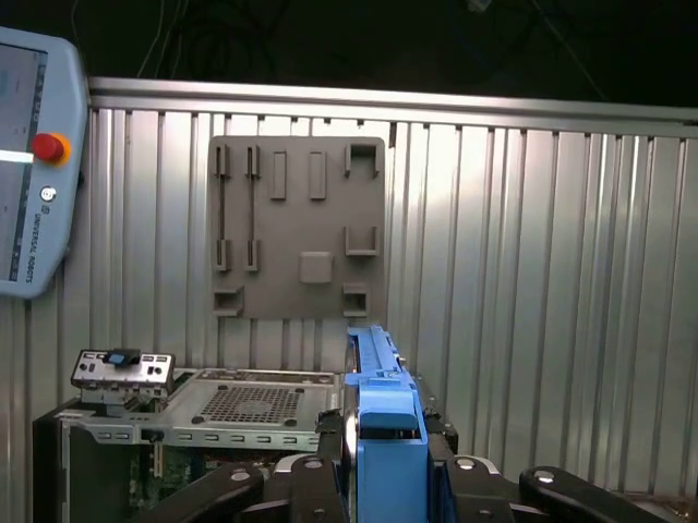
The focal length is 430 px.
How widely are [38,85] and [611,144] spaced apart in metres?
0.67

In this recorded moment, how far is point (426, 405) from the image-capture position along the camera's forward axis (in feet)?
0.52

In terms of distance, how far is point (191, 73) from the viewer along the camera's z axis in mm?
1332

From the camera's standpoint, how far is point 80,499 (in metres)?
0.39

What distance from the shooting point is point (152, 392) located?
1.323 feet

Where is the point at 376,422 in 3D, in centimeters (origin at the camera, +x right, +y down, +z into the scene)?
(0.8, 4.7, 13.0)

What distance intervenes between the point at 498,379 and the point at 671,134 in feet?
1.22

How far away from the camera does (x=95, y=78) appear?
1.674 ft

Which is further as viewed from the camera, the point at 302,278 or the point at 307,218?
the point at 307,218

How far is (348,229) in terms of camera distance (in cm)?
50.3

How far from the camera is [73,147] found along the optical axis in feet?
1.57

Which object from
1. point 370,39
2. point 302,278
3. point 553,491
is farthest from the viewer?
point 370,39

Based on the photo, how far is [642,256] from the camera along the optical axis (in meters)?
0.53

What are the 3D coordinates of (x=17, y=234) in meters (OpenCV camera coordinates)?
(-0.377, -0.037, 0.486)

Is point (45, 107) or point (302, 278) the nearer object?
point (302, 278)

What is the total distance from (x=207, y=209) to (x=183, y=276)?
87 millimetres

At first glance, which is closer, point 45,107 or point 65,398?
point 45,107

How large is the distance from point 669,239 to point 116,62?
4.941ft

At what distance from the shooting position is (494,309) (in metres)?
0.53

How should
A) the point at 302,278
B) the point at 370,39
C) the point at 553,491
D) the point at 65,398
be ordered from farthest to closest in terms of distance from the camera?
the point at 370,39 → the point at 65,398 → the point at 302,278 → the point at 553,491

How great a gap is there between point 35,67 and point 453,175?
491 millimetres

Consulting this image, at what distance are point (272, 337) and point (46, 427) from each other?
0.787 feet

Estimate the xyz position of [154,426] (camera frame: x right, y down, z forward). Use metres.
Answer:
(-0.164, 0.135, 0.361)
